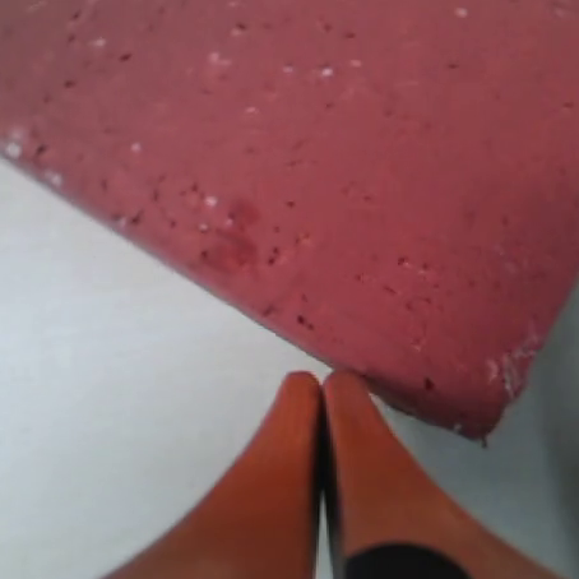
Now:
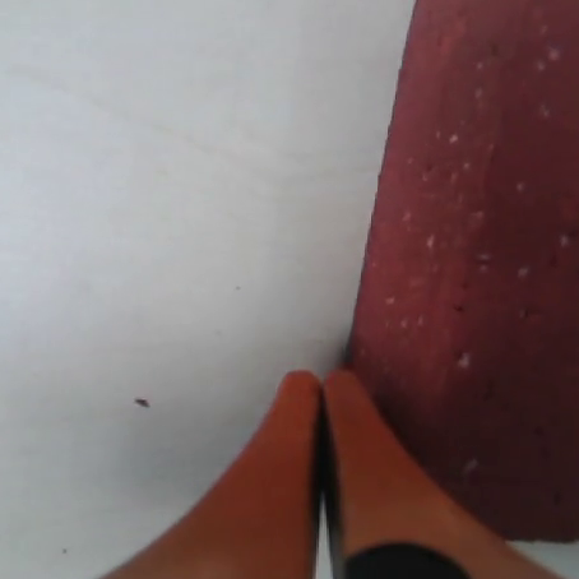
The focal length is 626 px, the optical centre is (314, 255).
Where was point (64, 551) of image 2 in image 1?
out of view
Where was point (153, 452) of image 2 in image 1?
out of view
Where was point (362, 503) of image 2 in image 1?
on the gripper
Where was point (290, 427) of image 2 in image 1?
on the gripper
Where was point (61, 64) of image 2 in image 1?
out of view
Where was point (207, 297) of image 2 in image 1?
out of view
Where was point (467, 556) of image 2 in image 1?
on the gripper
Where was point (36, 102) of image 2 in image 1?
out of view
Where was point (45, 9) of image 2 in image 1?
out of view
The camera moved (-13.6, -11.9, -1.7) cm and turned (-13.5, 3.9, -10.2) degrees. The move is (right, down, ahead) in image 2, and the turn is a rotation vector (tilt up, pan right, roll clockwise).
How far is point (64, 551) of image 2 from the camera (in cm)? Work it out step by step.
Match in image 1: out of view, so can't triangulate
Depth by eye ≈ 14.0 cm
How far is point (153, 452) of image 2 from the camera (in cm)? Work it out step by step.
Match in image 1: out of view, so can't triangulate
Depth by eye ≈ 14.1 cm
